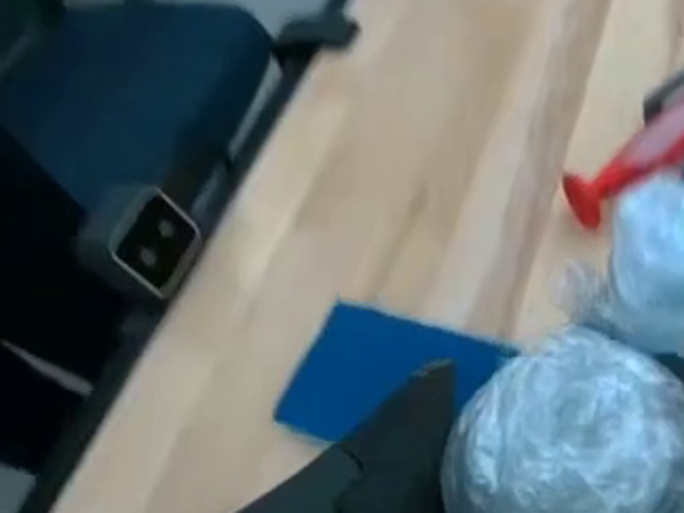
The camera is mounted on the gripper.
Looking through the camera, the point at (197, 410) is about 335 mm away.
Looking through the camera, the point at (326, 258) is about 360 mm away.
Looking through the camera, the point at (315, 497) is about 63 mm away.
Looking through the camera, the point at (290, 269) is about 365 mm away.
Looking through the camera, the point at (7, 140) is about 770 mm away.
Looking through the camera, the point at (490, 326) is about 302 mm away.
